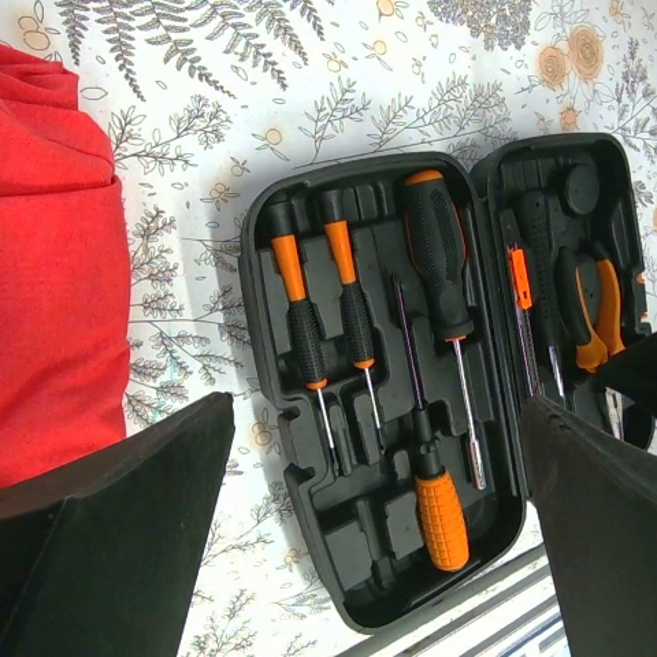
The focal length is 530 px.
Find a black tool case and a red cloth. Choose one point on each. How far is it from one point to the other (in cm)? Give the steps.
Black tool case: at (359, 519), depth ≈ 29.4 cm
Red cloth: at (36, 233), depth ≈ 19.5 cm
Offset in the image plane ≈ 18.1 cm
Depth offset = 29.4 - 19.5 = 9.9 cm
Total distance = √(offset in the image plane² + depth offset²) = √(18.1² + 9.9²) = 20.6 cm
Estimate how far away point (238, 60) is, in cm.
26.2
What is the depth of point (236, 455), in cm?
27.7
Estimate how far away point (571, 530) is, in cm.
11.0
